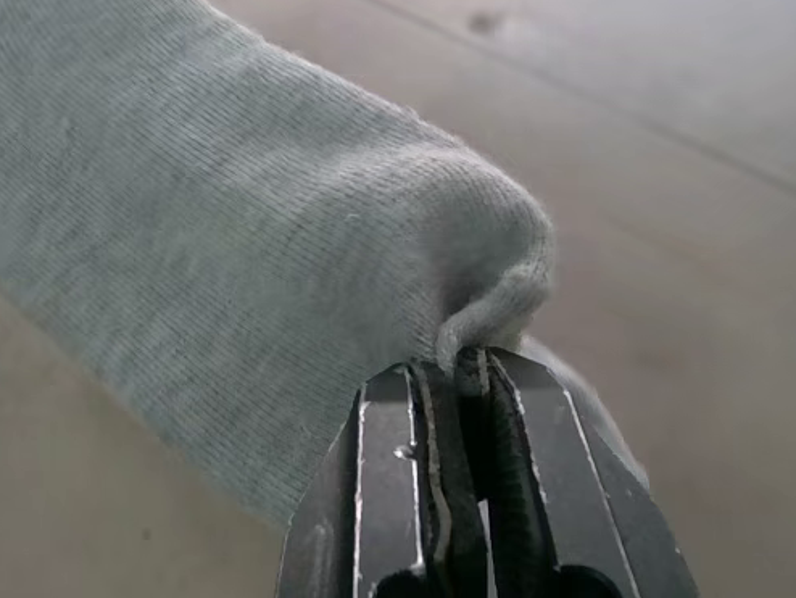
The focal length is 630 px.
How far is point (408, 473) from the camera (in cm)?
6.6
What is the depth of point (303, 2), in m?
0.271
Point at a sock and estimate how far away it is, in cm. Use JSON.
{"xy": [236, 231], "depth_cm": 11.4}
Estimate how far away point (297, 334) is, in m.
0.108
